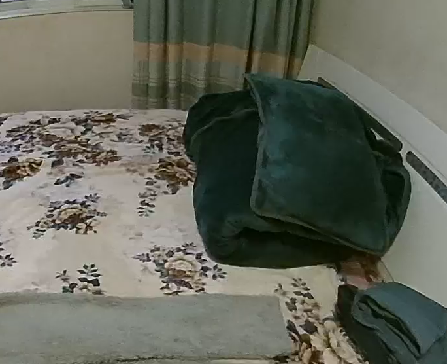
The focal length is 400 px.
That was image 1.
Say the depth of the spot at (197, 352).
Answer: Approximately 0.81 m.
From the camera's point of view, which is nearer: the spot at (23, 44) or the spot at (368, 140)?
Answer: It looks like the spot at (368, 140) is nearer.
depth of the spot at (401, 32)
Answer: About 1.32 m from the camera.
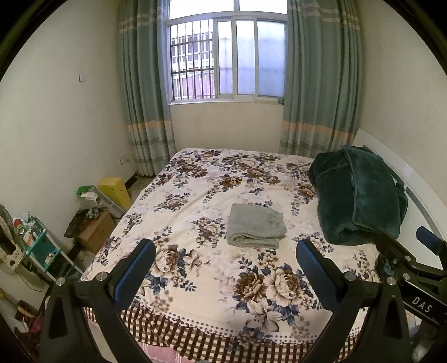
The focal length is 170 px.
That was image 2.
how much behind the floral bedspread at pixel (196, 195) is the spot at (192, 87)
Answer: It's 0.67 m farther away.
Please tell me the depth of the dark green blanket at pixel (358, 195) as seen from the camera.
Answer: The dark green blanket at pixel (358, 195) sits about 0.71 m away.
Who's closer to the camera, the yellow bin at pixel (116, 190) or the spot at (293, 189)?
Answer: The spot at (293, 189) is closer.
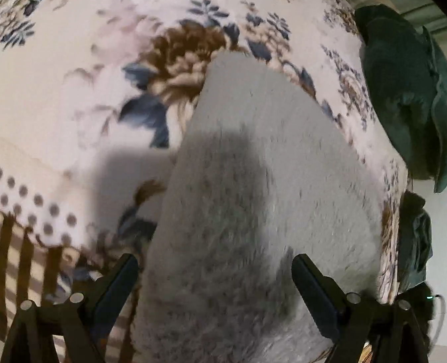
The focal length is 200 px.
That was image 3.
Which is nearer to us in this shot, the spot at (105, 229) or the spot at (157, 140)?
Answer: Going with the spot at (105, 229).
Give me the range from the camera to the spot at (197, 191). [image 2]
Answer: About 1.19 m from the camera.
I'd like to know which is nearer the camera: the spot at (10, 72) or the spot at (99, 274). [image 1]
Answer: Should be the spot at (99, 274).
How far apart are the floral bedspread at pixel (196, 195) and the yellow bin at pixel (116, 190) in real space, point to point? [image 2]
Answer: I get 1.01 m.
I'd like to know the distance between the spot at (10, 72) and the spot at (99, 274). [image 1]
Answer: approx 1.43 m
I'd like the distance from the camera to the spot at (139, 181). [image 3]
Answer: Roughly 0.17 m.
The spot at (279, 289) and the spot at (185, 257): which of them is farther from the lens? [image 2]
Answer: The spot at (185, 257) sits farther back.
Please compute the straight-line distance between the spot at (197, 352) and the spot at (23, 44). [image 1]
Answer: ~1.74 m
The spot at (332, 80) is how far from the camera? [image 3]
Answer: Estimated at 0.35 m.
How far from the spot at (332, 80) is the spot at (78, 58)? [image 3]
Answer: I get 0.44 m.
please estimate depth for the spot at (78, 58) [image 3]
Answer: About 0.14 m from the camera.
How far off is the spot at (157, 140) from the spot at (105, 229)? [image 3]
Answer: It's about 0.09 m.
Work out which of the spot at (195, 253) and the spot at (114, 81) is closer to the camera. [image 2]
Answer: I'd say the spot at (195, 253).
